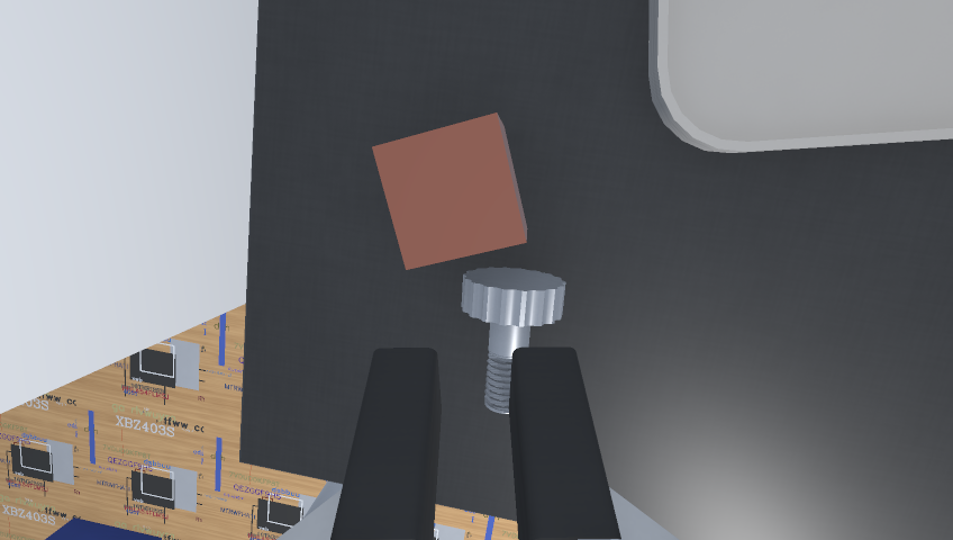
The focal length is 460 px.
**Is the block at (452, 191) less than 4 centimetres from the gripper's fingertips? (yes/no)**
no

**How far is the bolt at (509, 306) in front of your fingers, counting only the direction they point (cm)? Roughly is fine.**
Around 6 centimetres forward.

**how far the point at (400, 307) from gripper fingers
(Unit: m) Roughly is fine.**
I'd put it at 0.12 metres.

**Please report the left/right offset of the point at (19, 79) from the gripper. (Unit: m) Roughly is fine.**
0.23 metres left or so.

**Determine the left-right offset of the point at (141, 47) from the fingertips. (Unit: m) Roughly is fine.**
Something like 0.22 metres left.

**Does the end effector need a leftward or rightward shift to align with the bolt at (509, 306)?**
Right, no doubt.

